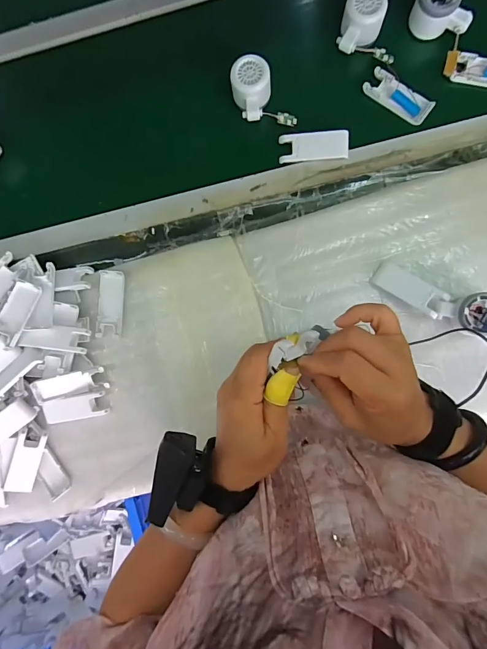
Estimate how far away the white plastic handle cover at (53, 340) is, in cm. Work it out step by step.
Edges: (22, 332), (88, 338)
Actual span ≈ 10.2 cm
Span in pixels = √((88 - 22)² + (338 - 332)²) = 66 px
Focal length ≈ 360 px
Distance from the camera = focal length · actual span / span in pixels = 360 · 10.2 / 66 = 55.6 cm
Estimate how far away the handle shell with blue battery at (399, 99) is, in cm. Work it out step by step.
Edges: (364, 82), (423, 121)
Actual span ≈ 10.9 cm
Span in pixels = √((423 - 364)² + (121 - 82)²) = 71 px
Distance from the camera = focal length · actual span / span in pixels = 360 · 10.9 / 71 = 55.3 cm
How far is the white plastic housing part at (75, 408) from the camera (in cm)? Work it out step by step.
Edges: (45, 418), (109, 407)
Actual span ≈ 10.2 cm
Span in pixels = √((109 - 45)² + (418 - 407)²) = 65 px
Distance from the camera = focal length · actual span / span in pixels = 360 · 10.2 / 65 = 56.5 cm
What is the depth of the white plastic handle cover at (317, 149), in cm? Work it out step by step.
Edges: (278, 143), (348, 137)
Actual span ≈ 10.8 cm
Span in pixels = √((348 - 278)² + (143 - 137)²) = 70 px
Distance from the camera = focal length · actual span / span in pixels = 360 · 10.8 / 70 = 55.5 cm
